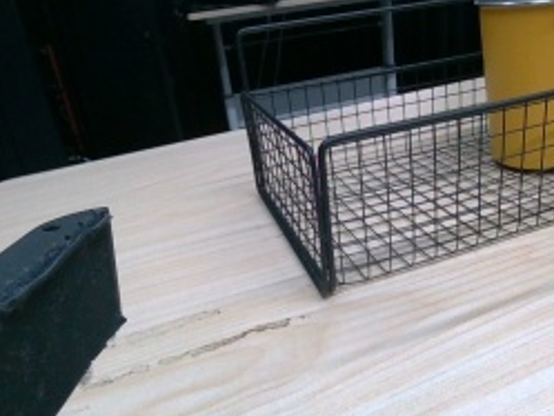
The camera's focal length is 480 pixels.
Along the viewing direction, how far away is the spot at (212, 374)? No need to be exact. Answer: 207 millimetres
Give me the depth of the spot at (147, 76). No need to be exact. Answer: 1790 millimetres
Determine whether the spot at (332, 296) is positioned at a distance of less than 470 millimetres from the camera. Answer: Yes
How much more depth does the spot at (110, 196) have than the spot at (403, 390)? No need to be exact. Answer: 227 millimetres
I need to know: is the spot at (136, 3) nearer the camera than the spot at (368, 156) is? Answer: No
